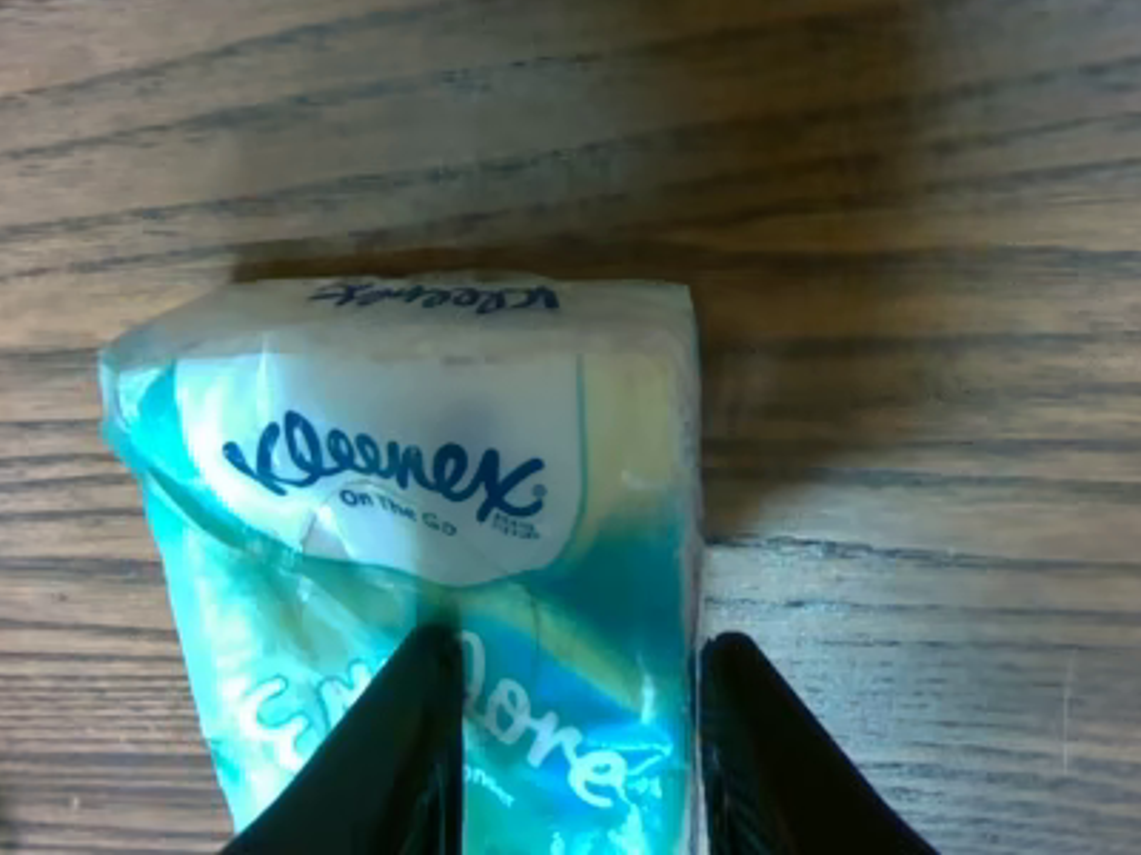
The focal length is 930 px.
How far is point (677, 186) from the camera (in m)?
0.09
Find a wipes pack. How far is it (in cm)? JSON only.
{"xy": [403, 443], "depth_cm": 8.1}
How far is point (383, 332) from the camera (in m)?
0.08
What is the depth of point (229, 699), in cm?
9.4
